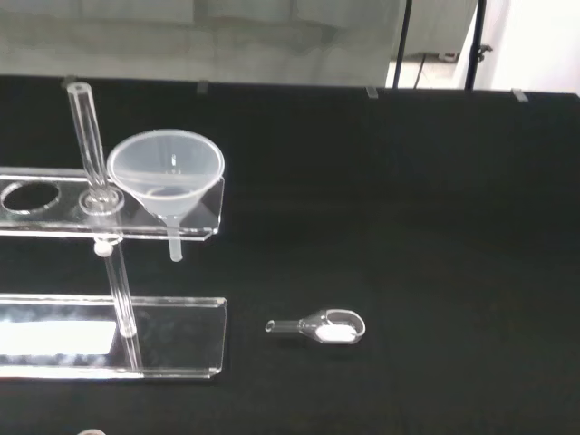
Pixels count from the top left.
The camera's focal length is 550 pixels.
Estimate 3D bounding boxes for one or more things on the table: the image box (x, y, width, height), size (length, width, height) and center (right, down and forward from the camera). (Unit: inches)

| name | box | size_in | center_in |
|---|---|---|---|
| clear glass scoop | [266, 309, 99, 35] | [4.1, 1.2, 0.7] | [1.1, 4.6, 23.3] |

